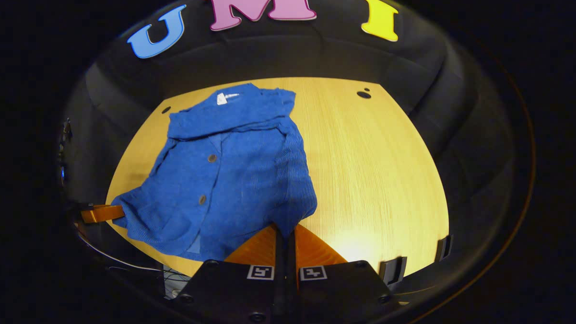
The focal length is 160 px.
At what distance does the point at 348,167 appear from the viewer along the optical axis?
285 mm

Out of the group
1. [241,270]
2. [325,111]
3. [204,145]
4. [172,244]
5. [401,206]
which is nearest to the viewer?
[241,270]

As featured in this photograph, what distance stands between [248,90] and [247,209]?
439 mm

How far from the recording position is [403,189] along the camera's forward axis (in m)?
0.24

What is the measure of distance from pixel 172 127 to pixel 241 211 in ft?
1.14

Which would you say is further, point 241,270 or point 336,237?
point 336,237

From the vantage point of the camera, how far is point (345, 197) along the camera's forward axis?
249mm

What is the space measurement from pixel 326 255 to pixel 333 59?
63.8 centimetres

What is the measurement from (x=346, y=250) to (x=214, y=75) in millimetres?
775

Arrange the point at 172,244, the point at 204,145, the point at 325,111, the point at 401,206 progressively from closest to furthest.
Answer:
the point at 172,244, the point at 401,206, the point at 204,145, the point at 325,111

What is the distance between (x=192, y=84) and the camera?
1.734ft

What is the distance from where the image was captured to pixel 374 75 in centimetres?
48.1

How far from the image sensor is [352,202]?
241mm

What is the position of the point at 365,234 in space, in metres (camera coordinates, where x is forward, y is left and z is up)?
(0.205, -0.129, -0.134)

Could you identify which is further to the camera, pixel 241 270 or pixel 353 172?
pixel 353 172

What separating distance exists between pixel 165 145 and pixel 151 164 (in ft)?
0.26

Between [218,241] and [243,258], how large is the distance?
0.16 metres

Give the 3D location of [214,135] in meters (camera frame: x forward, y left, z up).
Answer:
(0.345, 0.182, 0.076)

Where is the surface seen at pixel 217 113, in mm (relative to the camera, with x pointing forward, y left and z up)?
(382, 196, 157)

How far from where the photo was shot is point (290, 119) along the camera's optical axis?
0.35m

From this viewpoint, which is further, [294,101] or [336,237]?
[294,101]

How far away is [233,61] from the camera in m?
0.45

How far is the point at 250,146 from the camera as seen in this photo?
1.056 feet
